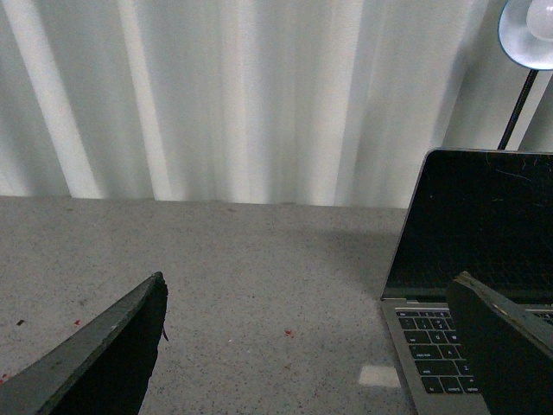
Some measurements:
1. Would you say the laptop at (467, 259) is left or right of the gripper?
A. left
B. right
B. right
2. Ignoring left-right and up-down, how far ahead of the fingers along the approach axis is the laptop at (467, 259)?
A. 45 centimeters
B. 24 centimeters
B. 24 centimeters
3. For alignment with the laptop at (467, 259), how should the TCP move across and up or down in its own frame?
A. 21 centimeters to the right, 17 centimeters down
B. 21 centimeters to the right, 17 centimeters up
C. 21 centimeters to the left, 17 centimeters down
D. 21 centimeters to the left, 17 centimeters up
A. 21 centimeters to the right, 17 centimeters down
